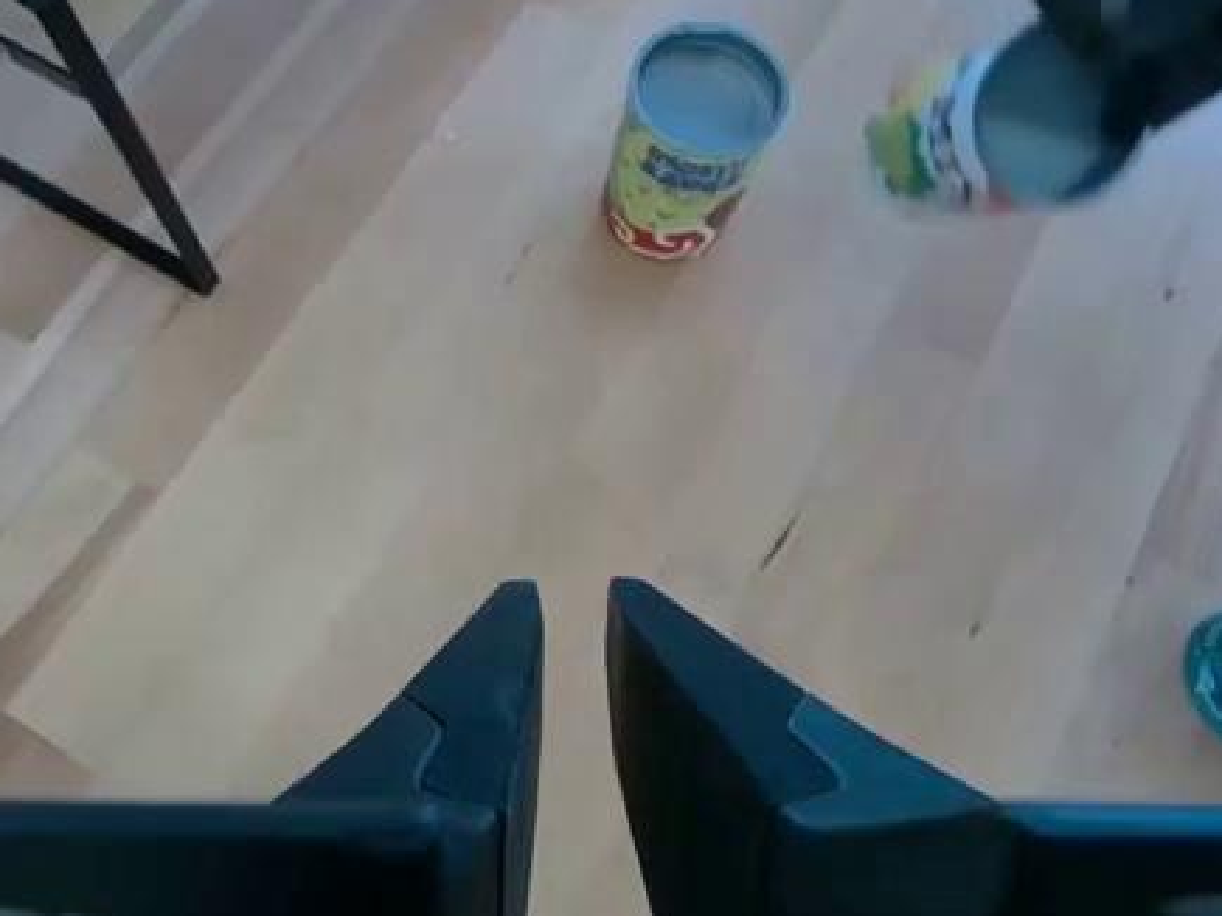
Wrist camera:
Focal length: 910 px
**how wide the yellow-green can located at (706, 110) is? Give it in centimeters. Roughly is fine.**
I'd put it at 6 centimeters.

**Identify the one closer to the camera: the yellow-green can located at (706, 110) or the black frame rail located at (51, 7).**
Closer: the black frame rail

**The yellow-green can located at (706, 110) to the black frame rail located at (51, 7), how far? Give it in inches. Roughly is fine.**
Around 9 inches.

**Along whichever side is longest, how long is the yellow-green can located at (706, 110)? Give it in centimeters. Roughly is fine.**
Roughly 10 centimeters.

